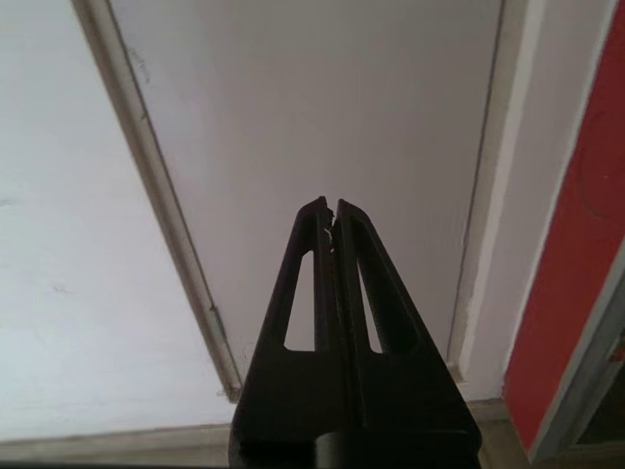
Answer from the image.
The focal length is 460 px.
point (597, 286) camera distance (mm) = 659
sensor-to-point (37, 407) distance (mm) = 1064
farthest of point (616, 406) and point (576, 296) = point (616, 406)
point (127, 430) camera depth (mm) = 1140
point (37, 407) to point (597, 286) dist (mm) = 1194
